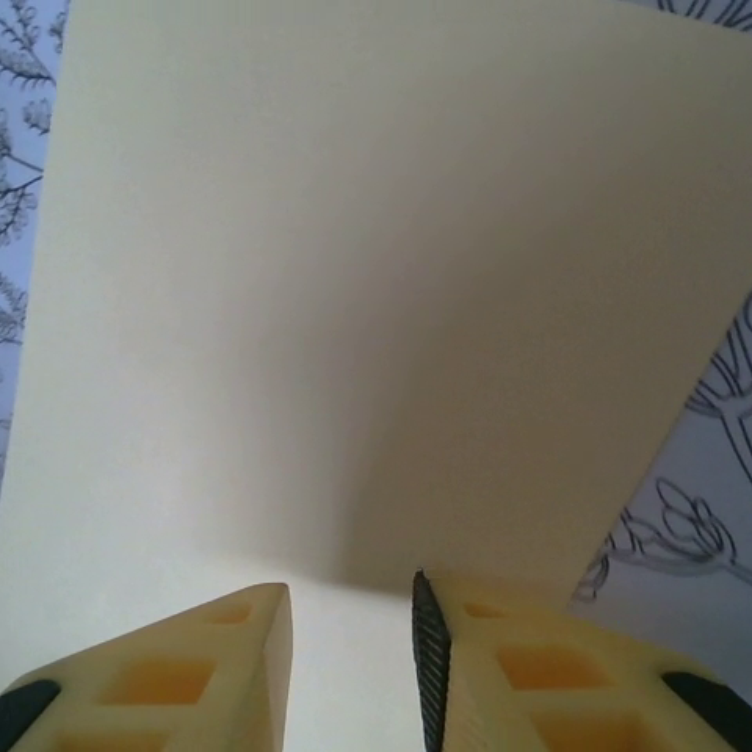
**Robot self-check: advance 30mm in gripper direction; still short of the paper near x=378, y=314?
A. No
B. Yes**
A

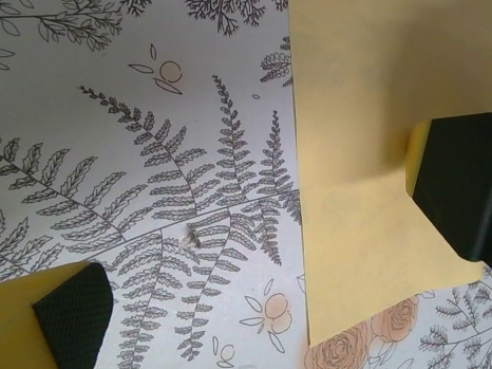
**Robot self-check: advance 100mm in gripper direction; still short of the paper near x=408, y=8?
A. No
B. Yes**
B

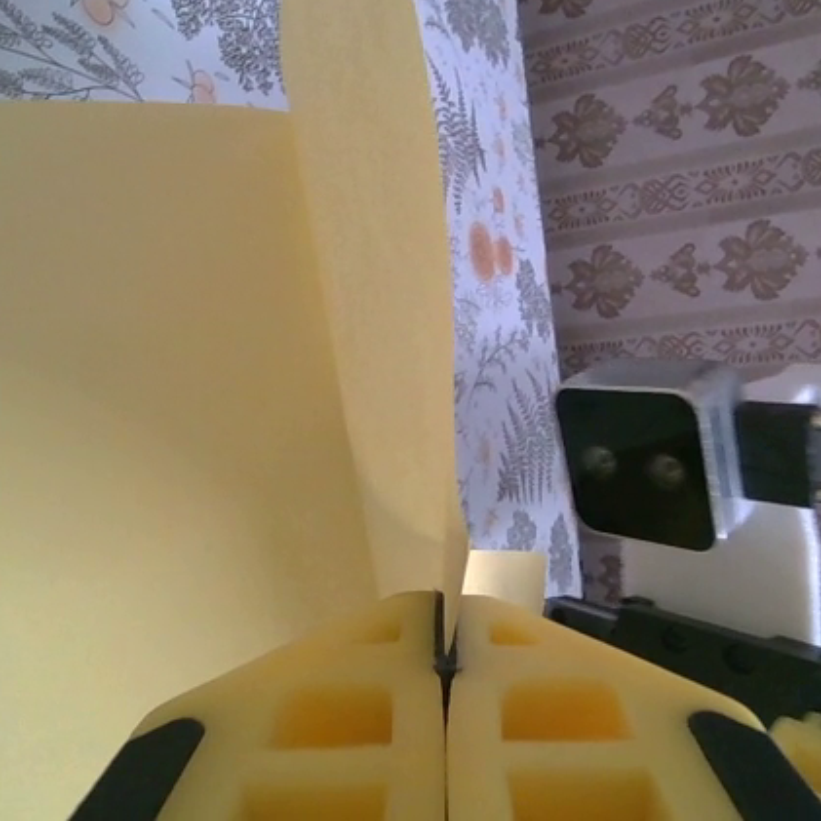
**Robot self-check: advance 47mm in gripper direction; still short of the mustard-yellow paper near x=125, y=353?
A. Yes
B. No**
A

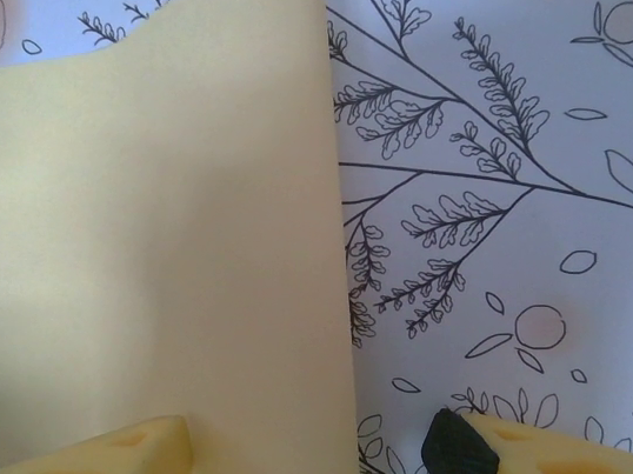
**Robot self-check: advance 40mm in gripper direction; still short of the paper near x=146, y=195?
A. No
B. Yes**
A

